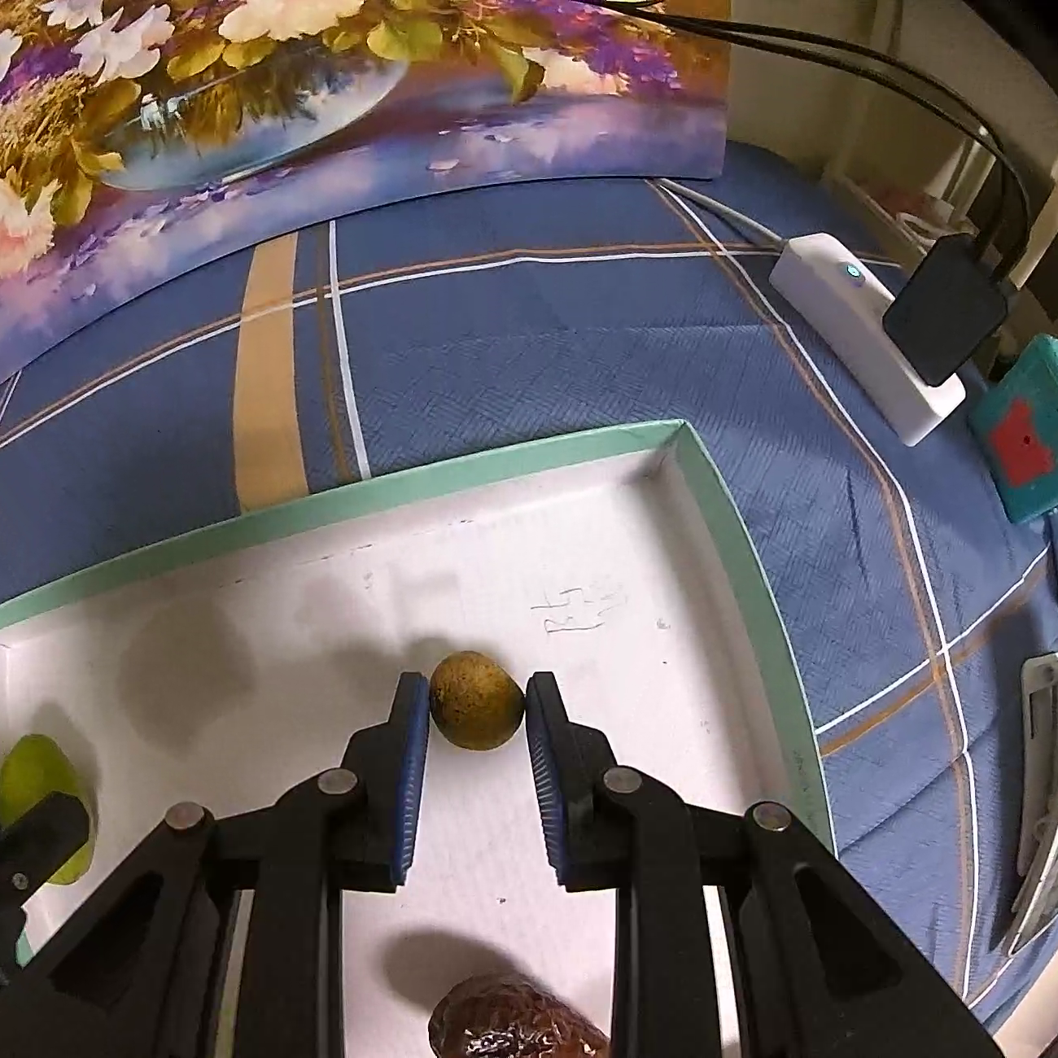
Question: In this image, is the small yellow-brown round fruit near (475, 703) narrower than 5 cm? Answer in JSON.
Answer: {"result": true}

Question: Checking: how far is the tray near (213, 666) from the small yellow-brown round fruit near (475, 703), in centimeters? A rough figure will do. Answer in JSON.
Answer: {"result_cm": 9}

Question: Tell me which of the small yellow-brown round fruit near (475, 703) and the tray is more distant from the lens. Answer in JSON.
Answer: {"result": "tray"}

